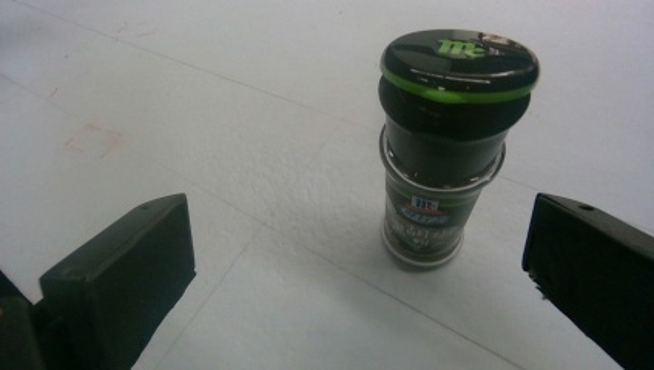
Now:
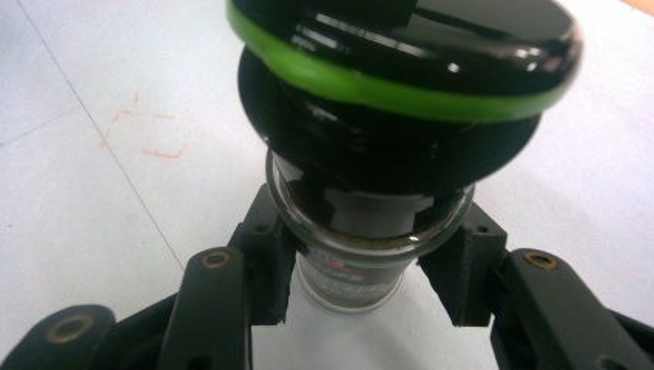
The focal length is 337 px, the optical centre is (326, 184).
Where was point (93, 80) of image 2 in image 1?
[100, 24]
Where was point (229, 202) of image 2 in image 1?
[181, 37]
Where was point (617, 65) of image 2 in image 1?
out of view
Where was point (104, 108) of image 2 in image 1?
[111, 31]
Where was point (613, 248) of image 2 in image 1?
out of view
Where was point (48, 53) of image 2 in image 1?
[72, 23]
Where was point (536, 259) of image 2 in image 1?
on the gripper
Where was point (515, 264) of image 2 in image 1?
on the gripper
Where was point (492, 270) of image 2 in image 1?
on the gripper
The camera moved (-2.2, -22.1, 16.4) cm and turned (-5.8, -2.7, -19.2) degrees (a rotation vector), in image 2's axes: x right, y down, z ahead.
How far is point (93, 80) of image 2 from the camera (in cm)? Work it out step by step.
Match in image 1: (100, 24)
Lens distortion: small
With the camera's turn undone = (100, 24) rotated by (5.8, 2.7, 19.2) degrees = (181, -82)
Disparity in y = -82 - 80 = -162 px
Pixels from centre = -82 - 184 = -266 px
Depth = (focal length * move down - pixels from centre * move ahead) / disparity = (337 * (-22.1) - (-266) * 16.4) / (-162) = (-7447.7 - (-4362.4)) / (-162) = -3085.3 / (-162) = 19.0 cm
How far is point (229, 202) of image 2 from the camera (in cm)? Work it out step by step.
Match in image 1: (181, 37)
Lens distortion: small
With the camera's turn undone = (181, 37) rotated by (5.8, 2.7, 19.2) degrees = (255, -42)
Disparity in y = -42 - 202 = -244 px
Pixels from centre = -42 - 184 = -226 px
Depth = (focal length * move down - pixels from centre * move ahead) / disparity = (337 * (-22.1) - (-226) * 16.4) / (-244) = (-7447.7 - (-3706.4)) / (-244) = -3741.3 / (-244) = 15.3 cm
